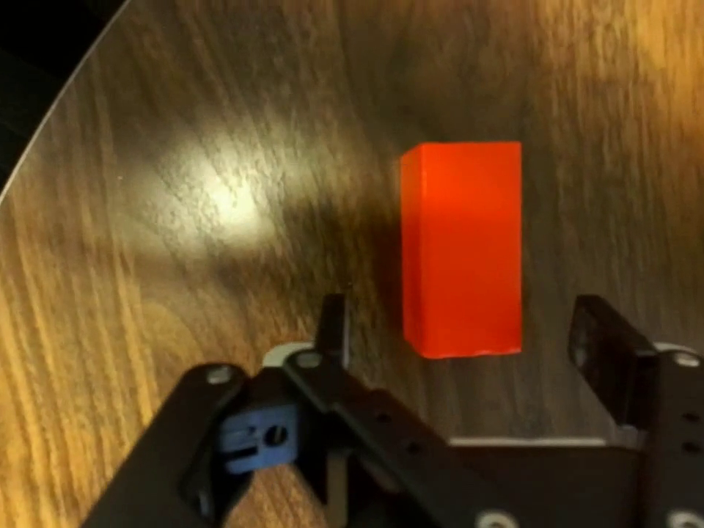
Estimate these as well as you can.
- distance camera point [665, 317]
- That's 18.7 cm.
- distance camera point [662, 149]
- That's 18.3 cm.
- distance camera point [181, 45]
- That's 16.9 cm.
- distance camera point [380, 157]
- That's 17.6 cm.
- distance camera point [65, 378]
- That's 17.4 cm.
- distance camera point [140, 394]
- That's 17.6 cm.
